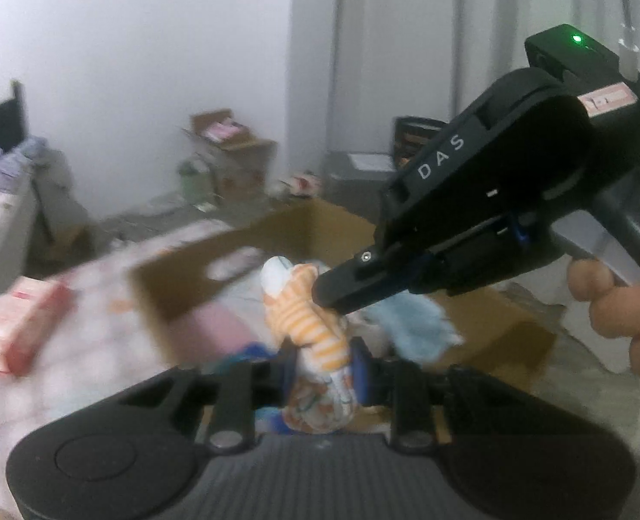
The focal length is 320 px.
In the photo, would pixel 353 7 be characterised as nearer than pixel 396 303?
No

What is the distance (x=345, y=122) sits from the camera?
1547mm

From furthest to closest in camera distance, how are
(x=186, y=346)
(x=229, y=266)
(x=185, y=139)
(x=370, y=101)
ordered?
(x=185, y=139) > (x=370, y=101) > (x=229, y=266) > (x=186, y=346)

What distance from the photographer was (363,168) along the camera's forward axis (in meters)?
1.14

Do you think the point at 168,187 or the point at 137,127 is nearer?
the point at 137,127

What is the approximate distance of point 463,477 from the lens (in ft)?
0.14

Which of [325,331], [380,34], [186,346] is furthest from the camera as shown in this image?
[380,34]

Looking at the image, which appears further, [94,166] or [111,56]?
[94,166]

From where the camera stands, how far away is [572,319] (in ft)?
3.24

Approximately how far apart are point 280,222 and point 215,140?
1.33 m

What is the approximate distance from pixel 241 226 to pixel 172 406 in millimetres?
351

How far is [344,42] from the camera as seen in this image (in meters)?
1.33

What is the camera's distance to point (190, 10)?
4.268 ft

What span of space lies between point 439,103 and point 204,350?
1.23 m

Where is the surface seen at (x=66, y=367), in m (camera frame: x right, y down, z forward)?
(-0.342, 0.140, 0.314)

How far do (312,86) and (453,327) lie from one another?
1.46 meters

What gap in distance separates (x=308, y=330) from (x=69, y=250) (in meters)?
1.57

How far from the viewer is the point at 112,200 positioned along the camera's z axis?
162.0cm

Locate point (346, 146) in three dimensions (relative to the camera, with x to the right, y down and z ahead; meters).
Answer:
(0.136, -0.589, 1.602)

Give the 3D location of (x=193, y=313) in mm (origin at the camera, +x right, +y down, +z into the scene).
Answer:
(-163, 69, 390)

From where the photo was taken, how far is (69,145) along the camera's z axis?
129.9cm

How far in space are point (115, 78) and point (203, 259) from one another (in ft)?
5.43

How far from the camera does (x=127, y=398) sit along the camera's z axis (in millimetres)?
71
